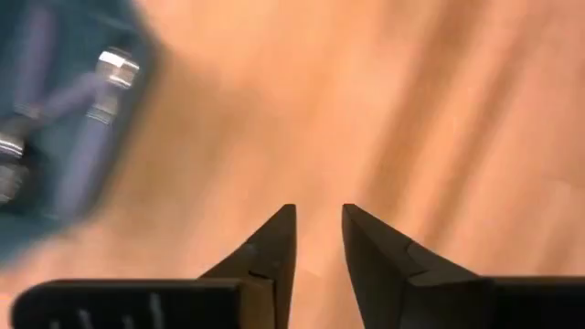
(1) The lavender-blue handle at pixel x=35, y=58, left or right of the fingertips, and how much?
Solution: Left by 22.4 centimeters.
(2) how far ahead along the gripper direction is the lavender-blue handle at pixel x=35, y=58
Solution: About 16.0 centimeters.
